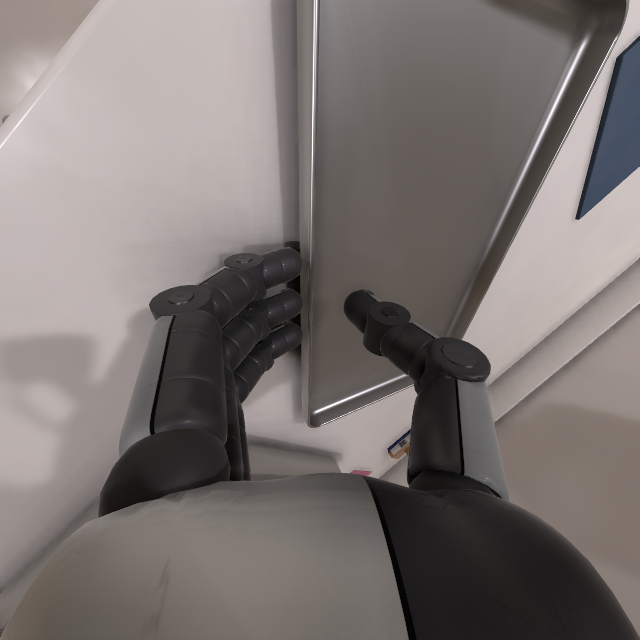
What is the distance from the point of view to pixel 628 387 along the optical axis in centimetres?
38.9

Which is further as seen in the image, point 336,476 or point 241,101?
point 241,101

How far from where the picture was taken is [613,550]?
0.33 m

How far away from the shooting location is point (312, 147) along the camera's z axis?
0.09 meters

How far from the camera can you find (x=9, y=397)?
0.11 meters

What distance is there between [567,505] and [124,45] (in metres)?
0.64

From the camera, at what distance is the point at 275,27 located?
8.4cm

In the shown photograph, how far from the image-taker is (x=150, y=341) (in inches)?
2.42

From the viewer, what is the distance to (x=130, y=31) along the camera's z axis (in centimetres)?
7.2

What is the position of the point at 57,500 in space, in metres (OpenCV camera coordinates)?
(-0.174, 0.120, 0.160)

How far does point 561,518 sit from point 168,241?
60.2 cm

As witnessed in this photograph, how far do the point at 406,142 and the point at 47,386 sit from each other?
0.22 metres

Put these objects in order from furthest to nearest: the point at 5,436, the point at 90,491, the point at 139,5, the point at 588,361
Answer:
the point at 588,361 > the point at 90,491 > the point at 5,436 > the point at 139,5

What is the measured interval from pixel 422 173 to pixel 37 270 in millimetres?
187

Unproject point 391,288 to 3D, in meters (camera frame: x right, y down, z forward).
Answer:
(0.055, -0.024, 0.185)

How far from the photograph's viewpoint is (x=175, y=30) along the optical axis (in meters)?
0.07

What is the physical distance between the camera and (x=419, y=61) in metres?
0.11

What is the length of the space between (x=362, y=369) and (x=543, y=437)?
1.368 ft

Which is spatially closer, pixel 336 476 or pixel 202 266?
pixel 336 476

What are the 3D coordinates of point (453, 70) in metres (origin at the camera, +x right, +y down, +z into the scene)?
(0.064, -0.120, 0.116)

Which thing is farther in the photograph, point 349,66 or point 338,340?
point 338,340

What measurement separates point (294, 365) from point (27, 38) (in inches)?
39.44

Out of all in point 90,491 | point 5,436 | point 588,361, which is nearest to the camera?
point 5,436
